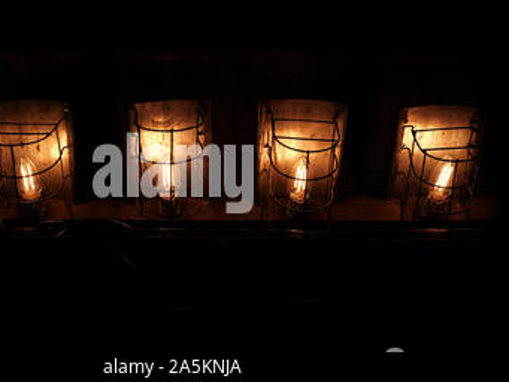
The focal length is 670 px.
Operator: How long is the lamp at [300, 152]?
Robot: Roughly 0.2 meters
Operator: Before the grasp: does the lamp at [300, 152] fit within a 0.3 meters grip aperture? (yes/no)
Robot: Yes
Operator: Work out how far the light bulb at [299, 181] is from the camera's viewpoint.
Robot: Roughly 1.3 meters
